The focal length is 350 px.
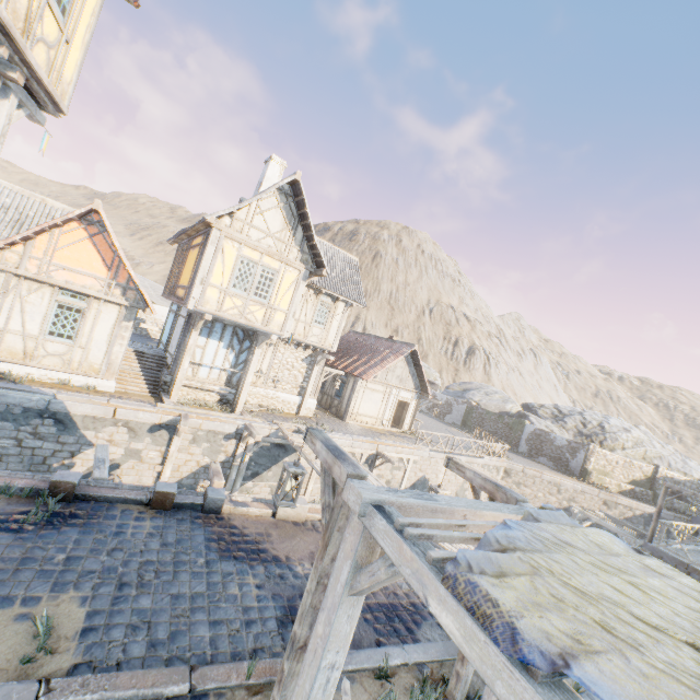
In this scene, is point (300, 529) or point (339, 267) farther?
point (339, 267)

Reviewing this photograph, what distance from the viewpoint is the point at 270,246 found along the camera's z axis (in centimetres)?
1378

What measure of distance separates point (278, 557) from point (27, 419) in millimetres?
9478

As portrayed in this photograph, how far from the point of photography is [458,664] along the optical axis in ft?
16.1

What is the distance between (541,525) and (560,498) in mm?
28503

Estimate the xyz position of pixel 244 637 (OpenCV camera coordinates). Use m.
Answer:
(-1.46, 3.98, 4.85)

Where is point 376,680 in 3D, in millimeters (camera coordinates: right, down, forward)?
(370, 4568, 4832)

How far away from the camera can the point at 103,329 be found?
509 inches

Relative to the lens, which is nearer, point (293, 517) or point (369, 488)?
point (369, 488)

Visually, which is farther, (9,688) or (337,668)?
(9,688)

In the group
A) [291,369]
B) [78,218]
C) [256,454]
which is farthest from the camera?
[291,369]

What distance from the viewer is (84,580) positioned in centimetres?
493

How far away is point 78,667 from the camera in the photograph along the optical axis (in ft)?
12.6

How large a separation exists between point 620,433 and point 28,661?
1830 inches

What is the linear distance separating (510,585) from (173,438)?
13.3m

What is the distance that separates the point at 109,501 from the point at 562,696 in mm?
7755

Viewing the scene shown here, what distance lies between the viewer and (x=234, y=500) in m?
8.04

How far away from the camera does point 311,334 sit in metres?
19.0

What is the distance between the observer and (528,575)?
2.38 meters

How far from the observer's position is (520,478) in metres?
26.5

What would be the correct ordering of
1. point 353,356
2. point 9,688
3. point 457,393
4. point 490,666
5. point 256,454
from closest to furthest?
point 490,666 → point 9,688 → point 256,454 → point 353,356 → point 457,393

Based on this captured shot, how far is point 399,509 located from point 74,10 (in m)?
9.61

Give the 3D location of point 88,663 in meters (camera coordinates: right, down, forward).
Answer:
(-2.92, 3.49, 3.90)
